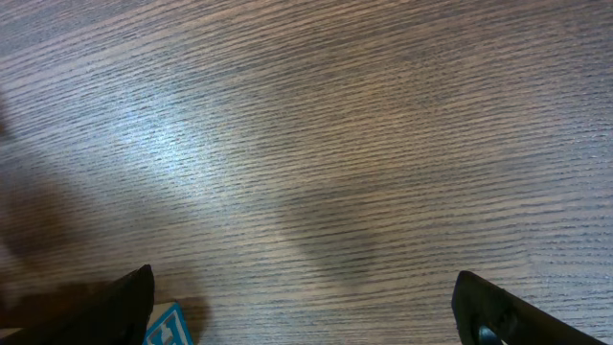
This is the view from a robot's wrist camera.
How far off is point column 322, row 261 from whoever took this picture? I need it in centimetres. Just the number.
14.0

How far off is point column 396, row 279 from whoever took this picture? I need it in centimetres. Just the number.
13.5

How far off is point column 184, row 68 from whoever took this picture? I need it in centimetres. Just the number.
13.9

